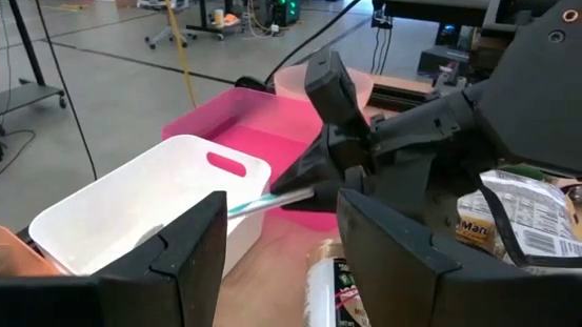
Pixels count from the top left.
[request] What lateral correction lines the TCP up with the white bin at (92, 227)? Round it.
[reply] The off-center distance of the white bin at (92, 227) from the gripper centerline is 16cm left.
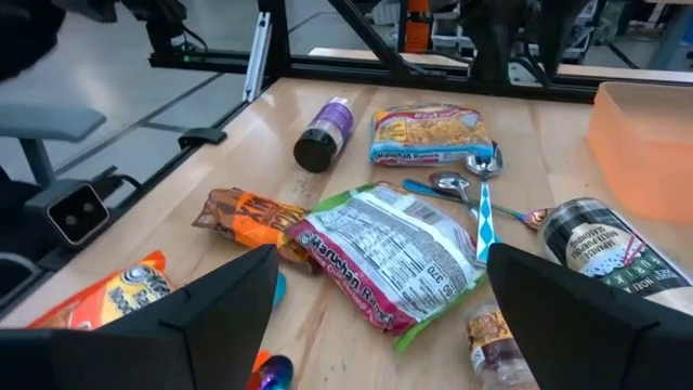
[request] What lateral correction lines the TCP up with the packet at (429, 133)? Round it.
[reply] The off-center distance of the packet at (429, 133) from the gripper centerline is 8cm right.
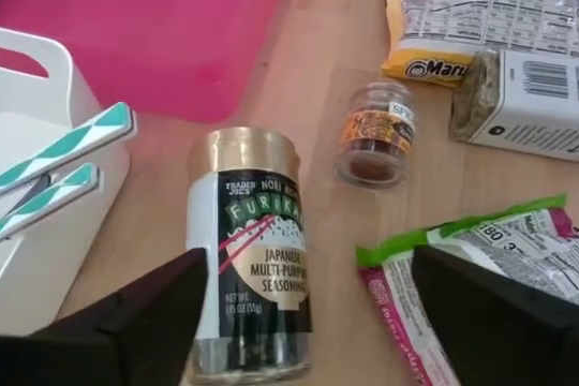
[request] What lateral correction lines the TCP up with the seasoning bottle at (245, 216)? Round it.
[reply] The off-center distance of the seasoning bottle at (245, 216) from the gripper centerline is 2cm left.
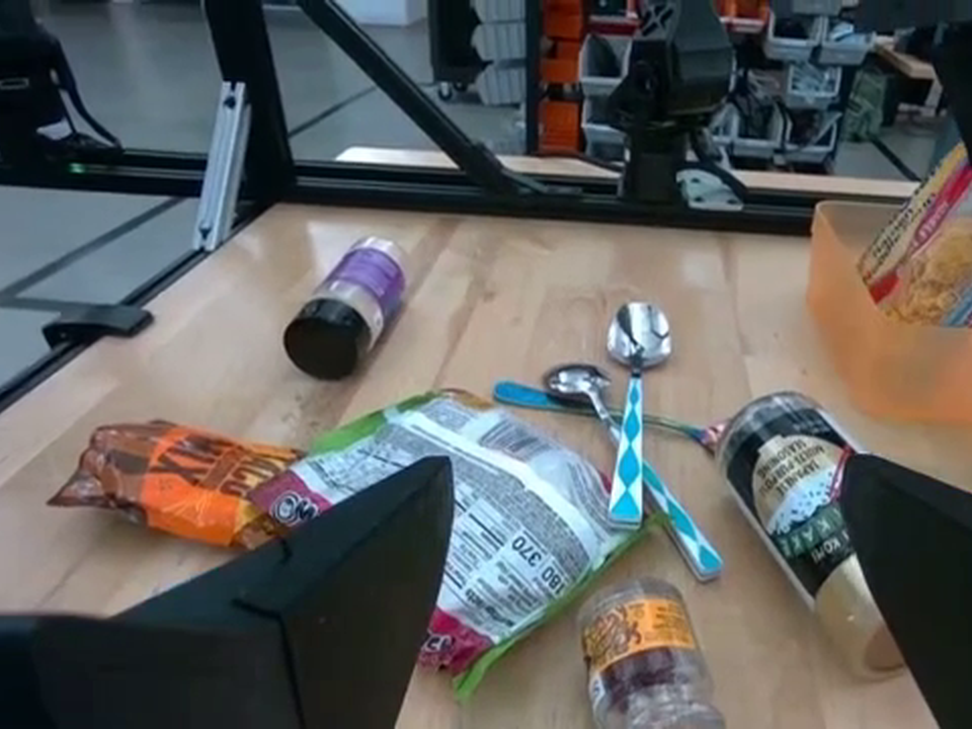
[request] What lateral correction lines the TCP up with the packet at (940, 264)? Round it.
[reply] The off-center distance of the packet at (940, 264) from the gripper centerline is 20cm right.
